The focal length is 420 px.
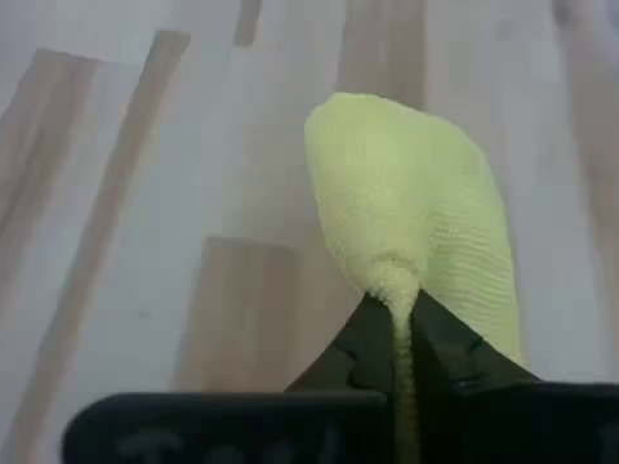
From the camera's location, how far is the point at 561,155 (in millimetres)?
209

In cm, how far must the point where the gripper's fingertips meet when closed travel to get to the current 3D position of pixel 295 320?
5.9

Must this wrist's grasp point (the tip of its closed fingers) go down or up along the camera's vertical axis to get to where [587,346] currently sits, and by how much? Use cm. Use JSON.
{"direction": "down", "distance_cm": 3.0}

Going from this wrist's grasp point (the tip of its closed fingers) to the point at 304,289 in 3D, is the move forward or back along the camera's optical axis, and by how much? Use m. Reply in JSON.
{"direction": "forward", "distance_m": 0.056}

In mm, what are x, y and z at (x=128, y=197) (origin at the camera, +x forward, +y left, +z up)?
(169, 70, 13)

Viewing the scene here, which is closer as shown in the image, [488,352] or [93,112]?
[488,352]

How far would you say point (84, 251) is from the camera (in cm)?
15.9

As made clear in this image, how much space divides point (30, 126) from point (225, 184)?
79mm

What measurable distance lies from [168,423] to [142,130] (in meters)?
0.166

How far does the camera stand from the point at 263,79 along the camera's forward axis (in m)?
0.201

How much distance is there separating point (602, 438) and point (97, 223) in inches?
6.61

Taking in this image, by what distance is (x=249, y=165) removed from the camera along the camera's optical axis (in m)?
0.182

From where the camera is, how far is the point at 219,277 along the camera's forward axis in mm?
162

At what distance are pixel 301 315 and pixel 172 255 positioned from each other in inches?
2.09

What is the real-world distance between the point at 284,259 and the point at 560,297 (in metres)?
0.123

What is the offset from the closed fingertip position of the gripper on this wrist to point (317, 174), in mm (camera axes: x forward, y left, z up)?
(14, 18, 36)

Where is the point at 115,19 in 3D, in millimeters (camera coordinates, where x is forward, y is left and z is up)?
(202, 89, 98)

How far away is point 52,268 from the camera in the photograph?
155 mm

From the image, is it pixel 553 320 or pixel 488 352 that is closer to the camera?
pixel 488 352

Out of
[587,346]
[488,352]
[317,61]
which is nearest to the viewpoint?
[488,352]

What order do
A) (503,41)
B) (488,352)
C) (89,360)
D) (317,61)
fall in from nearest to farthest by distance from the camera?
(488,352) < (89,360) < (317,61) < (503,41)

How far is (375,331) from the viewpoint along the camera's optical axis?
0.258 ft

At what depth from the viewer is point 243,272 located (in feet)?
0.536

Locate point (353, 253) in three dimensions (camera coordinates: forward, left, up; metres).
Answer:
(0.105, -0.011, -0.005)

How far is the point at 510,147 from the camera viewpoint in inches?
8.09

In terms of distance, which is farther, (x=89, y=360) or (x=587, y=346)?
(x=587, y=346)

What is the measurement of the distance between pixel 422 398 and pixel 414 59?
19.2 cm
